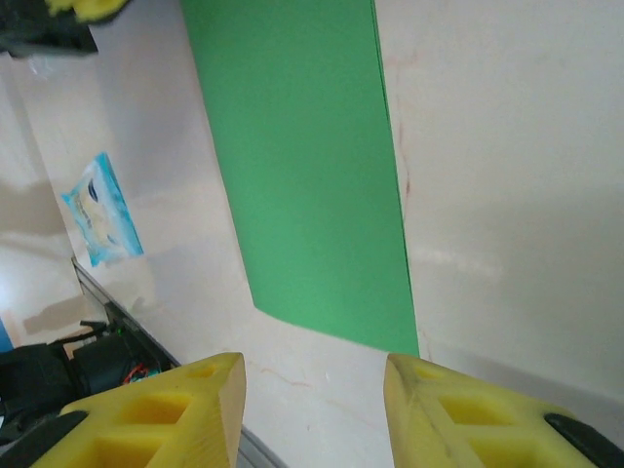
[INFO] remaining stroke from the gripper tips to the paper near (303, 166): 7.1 centimetres
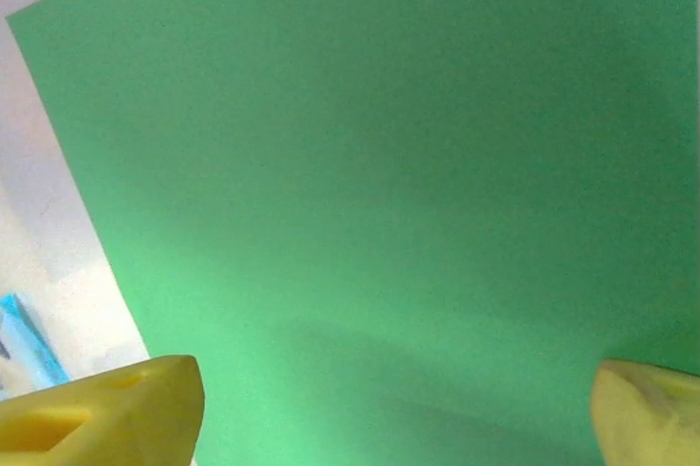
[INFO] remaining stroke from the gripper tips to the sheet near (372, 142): 2.5 centimetres
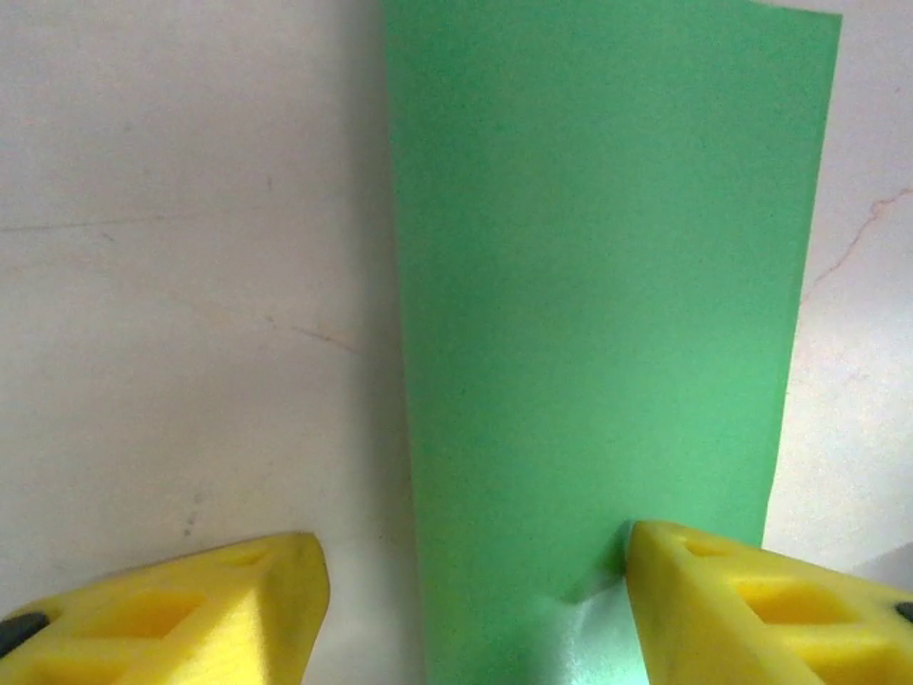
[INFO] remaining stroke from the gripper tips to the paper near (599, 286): 1.8 centimetres
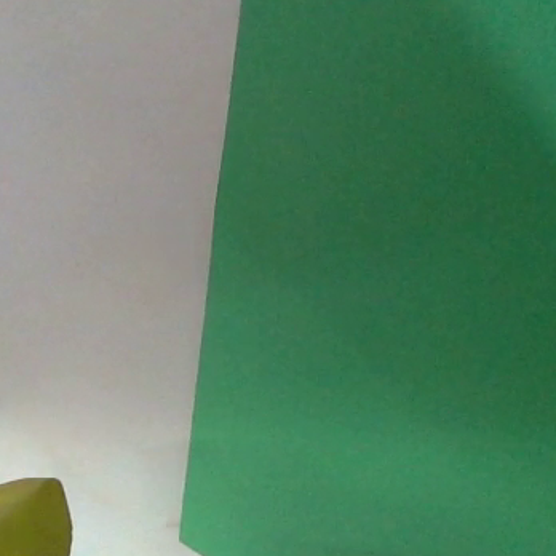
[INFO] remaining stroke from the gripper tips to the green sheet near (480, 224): 0.6 centimetres
